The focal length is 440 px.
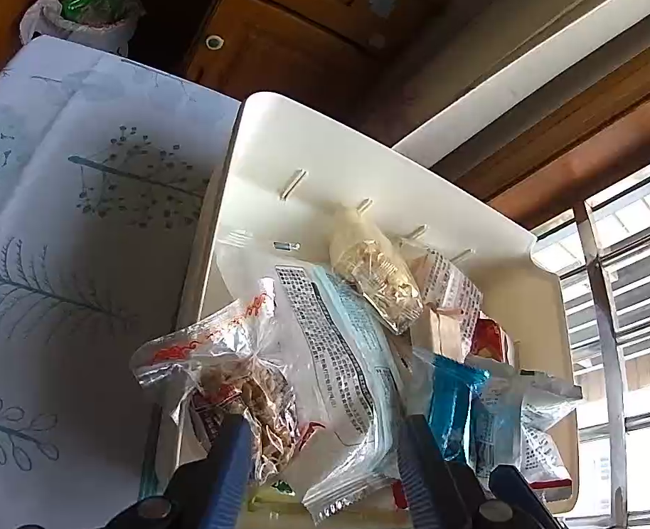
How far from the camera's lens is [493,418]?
0.251 meters

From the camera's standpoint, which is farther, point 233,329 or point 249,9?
point 249,9

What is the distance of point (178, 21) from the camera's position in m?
1.028

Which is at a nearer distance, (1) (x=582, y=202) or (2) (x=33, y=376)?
(2) (x=33, y=376)

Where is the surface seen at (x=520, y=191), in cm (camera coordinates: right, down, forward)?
(29.9, -11.8, 62.3)

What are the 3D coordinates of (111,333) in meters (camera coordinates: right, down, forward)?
(-0.122, 0.037, 0.227)

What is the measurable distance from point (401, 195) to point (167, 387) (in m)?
0.233

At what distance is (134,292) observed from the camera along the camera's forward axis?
24.5 cm

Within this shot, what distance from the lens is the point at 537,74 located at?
50.6cm

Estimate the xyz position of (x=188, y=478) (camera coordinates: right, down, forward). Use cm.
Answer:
(-3.1, 4.8, 8.7)

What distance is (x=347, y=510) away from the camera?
0.587 feet

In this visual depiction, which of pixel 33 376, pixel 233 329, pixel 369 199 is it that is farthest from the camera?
pixel 369 199

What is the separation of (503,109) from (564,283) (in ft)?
0.889

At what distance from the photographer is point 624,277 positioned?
0.498 metres

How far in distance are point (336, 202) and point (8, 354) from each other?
0.251 metres

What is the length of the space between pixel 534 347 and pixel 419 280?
0.448 ft

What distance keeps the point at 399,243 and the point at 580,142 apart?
1.190 feet

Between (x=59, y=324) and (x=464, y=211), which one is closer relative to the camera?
(x=59, y=324)

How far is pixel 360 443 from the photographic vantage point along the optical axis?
18.9cm

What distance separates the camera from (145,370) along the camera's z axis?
0.144m

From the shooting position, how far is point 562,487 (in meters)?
0.247

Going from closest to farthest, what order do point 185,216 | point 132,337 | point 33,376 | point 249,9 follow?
point 33,376, point 132,337, point 185,216, point 249,9

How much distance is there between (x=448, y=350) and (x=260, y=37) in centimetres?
67.8
